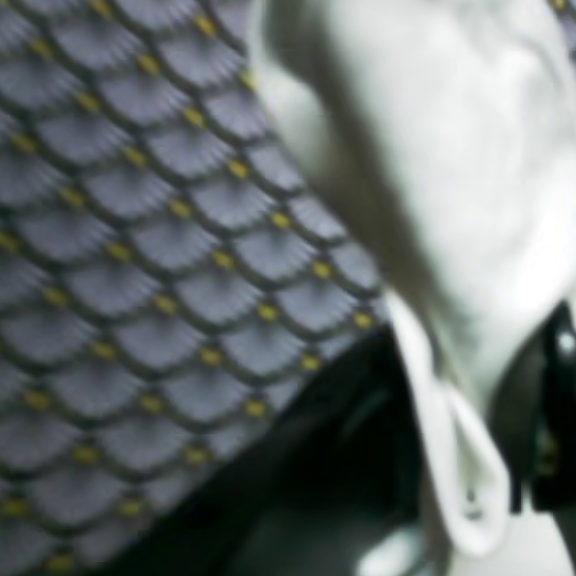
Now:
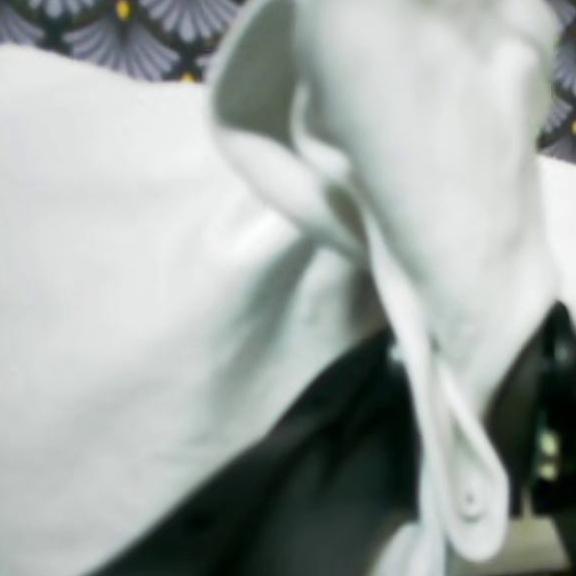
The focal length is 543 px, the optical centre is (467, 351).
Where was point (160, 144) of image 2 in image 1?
out of view
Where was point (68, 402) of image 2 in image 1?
out of view
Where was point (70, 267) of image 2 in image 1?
out of view
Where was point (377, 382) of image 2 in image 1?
on the gripper
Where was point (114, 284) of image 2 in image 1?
out of view
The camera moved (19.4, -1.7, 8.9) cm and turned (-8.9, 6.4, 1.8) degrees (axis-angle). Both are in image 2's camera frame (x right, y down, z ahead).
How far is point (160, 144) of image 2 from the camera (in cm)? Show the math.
Match in image 1: out of view, so can't triangulate
Depth by eye ≈ 16.1 cm
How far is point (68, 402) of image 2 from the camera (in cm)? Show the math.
Match in image 1: out of view, so can't triangulate
Depth by eye ≈ 15.5 cm
